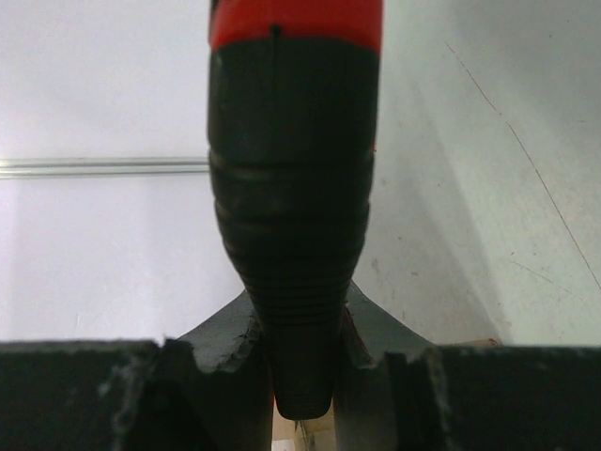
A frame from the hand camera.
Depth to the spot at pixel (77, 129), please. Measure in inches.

29.5 inches

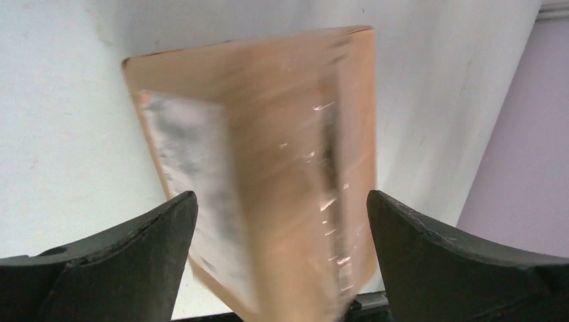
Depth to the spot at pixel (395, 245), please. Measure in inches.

4.3 inches

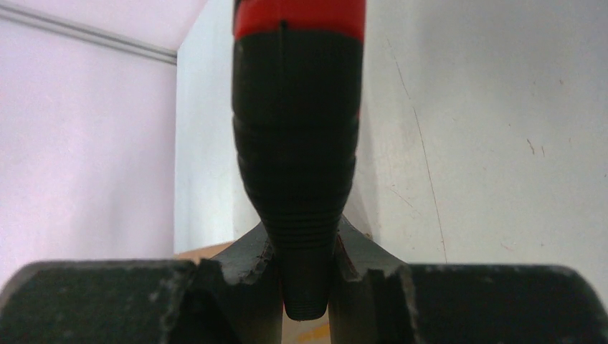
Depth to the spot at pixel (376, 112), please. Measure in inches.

10.9 inches

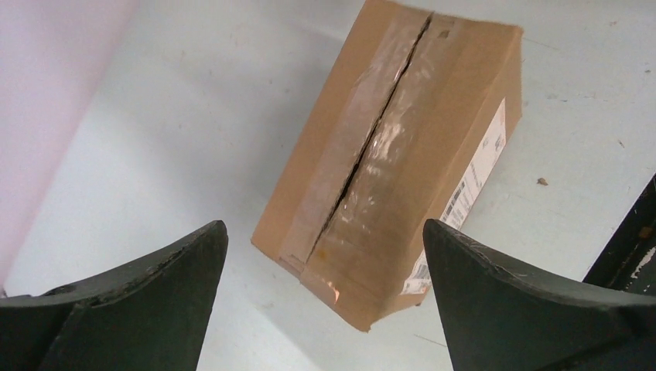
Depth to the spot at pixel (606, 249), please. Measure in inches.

9.0 inches

